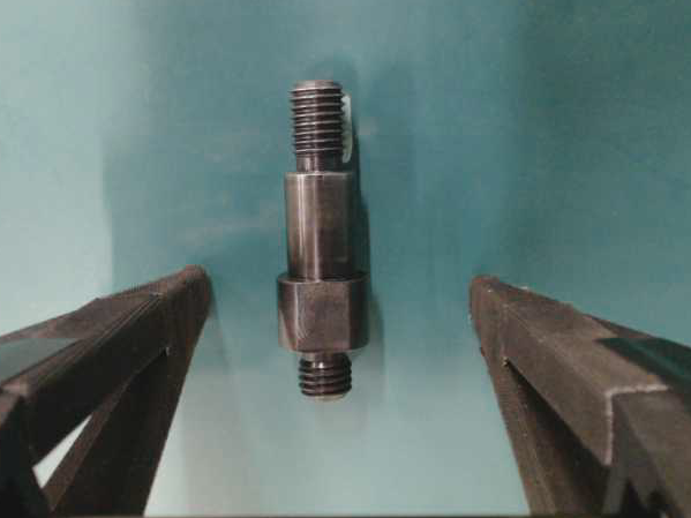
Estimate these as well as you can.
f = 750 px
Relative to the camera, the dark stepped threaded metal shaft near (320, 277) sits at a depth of 15.3 centimeters.
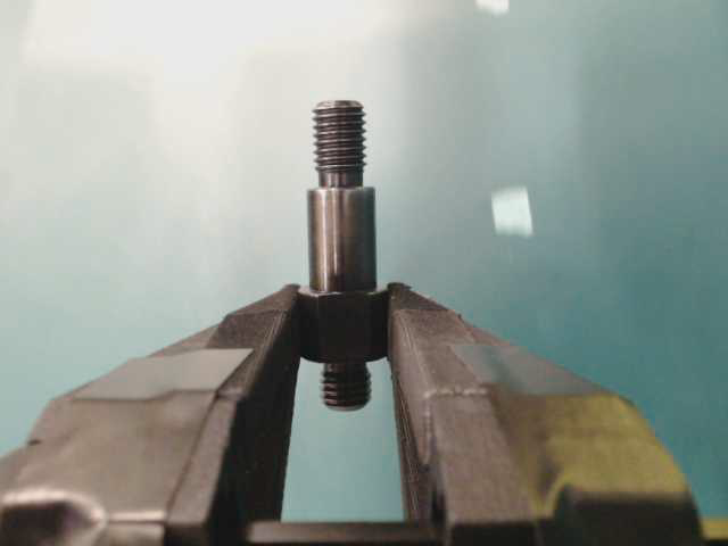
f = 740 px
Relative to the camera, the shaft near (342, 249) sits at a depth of 15.2 centimeters.
